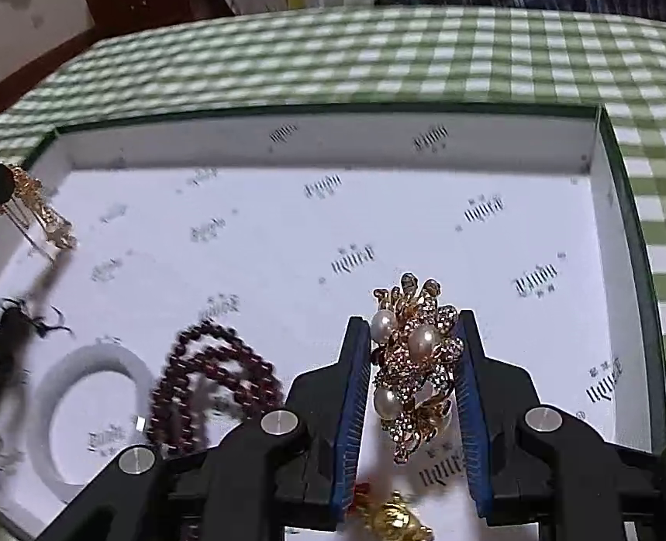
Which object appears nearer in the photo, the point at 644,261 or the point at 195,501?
the point at 195,501

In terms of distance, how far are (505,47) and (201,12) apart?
6.668 ft

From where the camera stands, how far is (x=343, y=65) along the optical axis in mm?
333

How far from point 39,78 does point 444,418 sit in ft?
8.412

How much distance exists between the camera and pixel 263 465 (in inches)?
2.84

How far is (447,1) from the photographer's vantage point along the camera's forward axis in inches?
17.13

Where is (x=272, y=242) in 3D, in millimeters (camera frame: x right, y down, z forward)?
(-27, -12, 210)

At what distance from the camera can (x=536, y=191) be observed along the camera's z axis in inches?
7.55

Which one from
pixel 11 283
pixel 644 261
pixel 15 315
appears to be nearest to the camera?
pixel 644 261

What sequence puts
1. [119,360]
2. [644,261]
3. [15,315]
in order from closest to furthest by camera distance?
1. [644,261]
2. [119,360]
3. [15,315]

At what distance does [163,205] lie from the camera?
0.805 feet

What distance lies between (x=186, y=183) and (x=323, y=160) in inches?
3.12

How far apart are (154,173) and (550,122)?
8.56 inches

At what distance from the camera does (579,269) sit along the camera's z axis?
16.4 cm

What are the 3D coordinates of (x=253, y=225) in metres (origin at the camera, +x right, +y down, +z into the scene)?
(-0.037, -0.020, 0.219)

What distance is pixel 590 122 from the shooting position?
17.3 cm

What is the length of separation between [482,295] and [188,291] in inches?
4.87

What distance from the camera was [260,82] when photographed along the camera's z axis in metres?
0.343

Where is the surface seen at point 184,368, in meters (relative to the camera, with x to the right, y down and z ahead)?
(-0.052, 0.034, 0.157)

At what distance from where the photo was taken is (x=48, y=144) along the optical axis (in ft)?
0.894

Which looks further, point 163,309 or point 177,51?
point 177,51

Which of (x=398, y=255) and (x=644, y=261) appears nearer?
(x=644, y=261)
